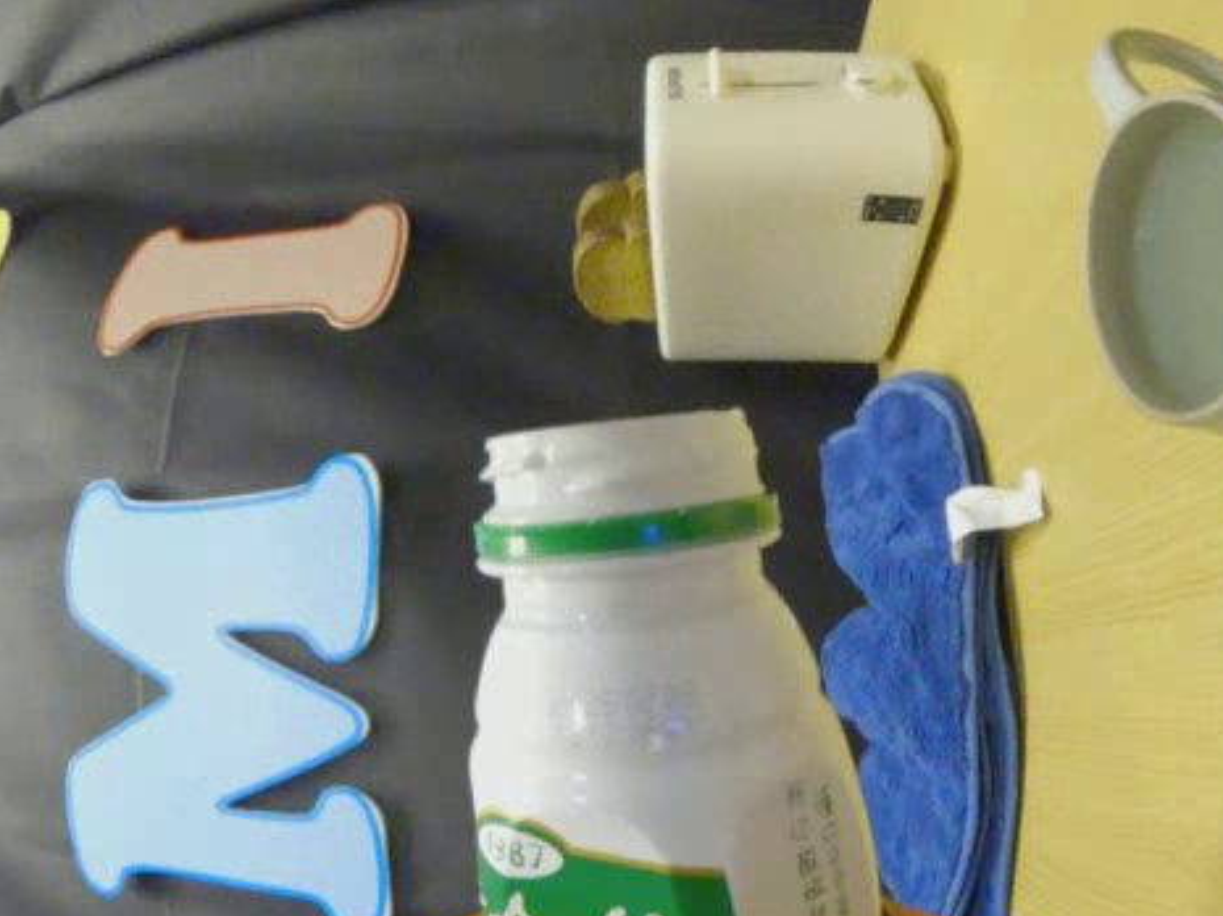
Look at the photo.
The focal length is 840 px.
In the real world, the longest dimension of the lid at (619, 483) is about 32 millimetres.
